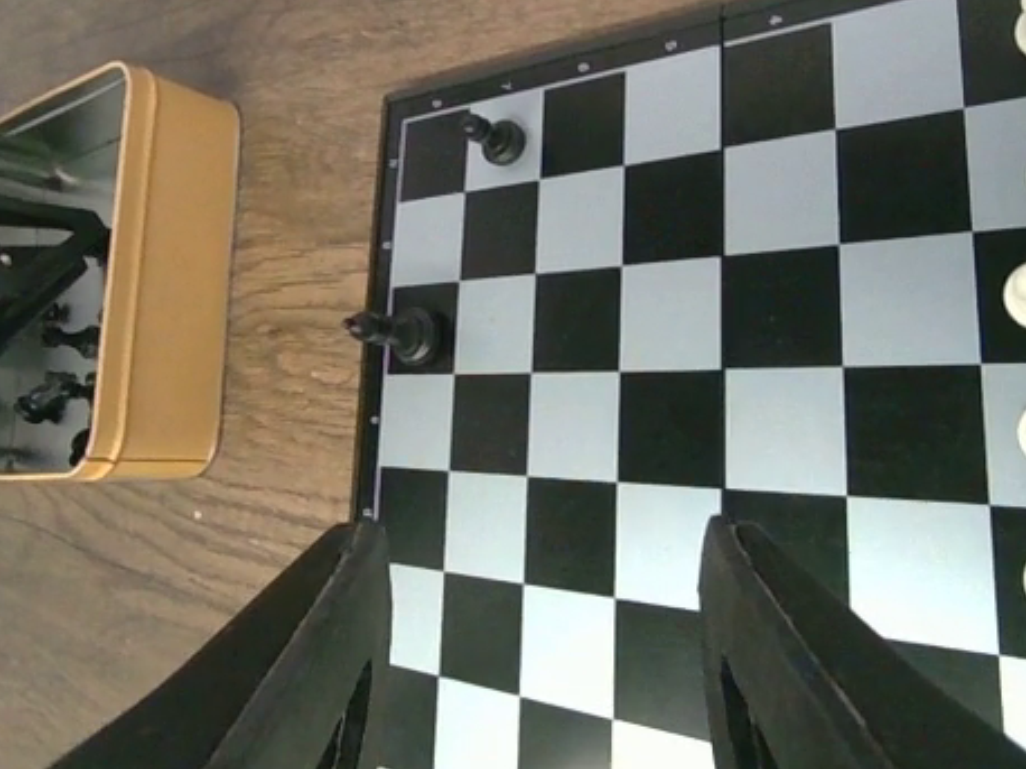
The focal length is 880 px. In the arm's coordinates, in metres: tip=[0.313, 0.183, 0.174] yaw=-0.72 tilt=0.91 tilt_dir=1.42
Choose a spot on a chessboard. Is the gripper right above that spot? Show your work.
Chessboard: pixel (720, 297)
Where the gripper would land: (886, 542)
Gap right in the picture ~ -0.038 m
Gap up in the picture ~ 0.064 m
Picture right, in the arm's axes = (cos(yaw), sin(yaw)) = (cos(-0.72), sin(-0.72)) = (0.752, -0.659)
Picture up, in the arm's axes = (-sin(yaw), cos(yaw)) = (0.659, 0.752)
Move = gap right * picture right + gap up * picture up = -0.038 * (0.752, -0.659) + 0.064 * (0.659, 0.752) = (0.014, 0.073) m
New position = tip + move = (0.313, 0.183) + (0.014, 0.073) = (0.327, 0.256) m
Distance to move = sqrt(0.014**2 + 0.073**2) = 0.074 m
Lined up (within 0.02 m)? 0.074 >= 0.02, so no
